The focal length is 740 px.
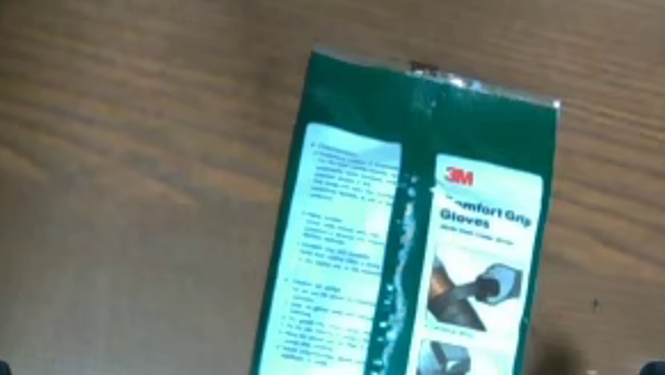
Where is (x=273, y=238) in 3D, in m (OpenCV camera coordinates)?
(-0.030, 0.026, 0.379)

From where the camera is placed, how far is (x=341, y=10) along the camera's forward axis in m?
0.403

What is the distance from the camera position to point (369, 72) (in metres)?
0.397

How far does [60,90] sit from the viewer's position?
371 millimetres

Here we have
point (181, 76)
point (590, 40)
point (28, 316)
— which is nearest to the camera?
point (28, 316)

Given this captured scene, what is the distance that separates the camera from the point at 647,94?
427 millimetres

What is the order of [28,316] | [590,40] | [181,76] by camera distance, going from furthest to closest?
[590,40]
[181,76]
[28,316]

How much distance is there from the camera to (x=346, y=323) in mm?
365

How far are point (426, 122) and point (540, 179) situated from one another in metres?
0.069

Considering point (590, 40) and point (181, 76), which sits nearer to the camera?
point (181, 76)

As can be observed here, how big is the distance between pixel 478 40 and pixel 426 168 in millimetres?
84

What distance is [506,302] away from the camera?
382 mm

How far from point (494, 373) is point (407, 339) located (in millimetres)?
48

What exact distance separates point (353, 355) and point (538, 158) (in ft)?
0.478

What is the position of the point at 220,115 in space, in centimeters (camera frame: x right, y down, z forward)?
(-5.8, -3.8, 38.3)

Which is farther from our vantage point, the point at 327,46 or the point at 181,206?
the point at 327,46

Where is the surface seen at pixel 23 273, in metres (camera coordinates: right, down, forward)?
(-0.149, 0.041, 0.356)

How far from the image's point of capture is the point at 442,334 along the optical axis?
0.370 metres

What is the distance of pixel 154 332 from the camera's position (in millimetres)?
363

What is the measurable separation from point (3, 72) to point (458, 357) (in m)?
0.268

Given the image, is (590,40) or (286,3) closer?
(286,3)

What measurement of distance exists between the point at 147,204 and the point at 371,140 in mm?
118

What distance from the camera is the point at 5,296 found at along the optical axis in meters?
0.354
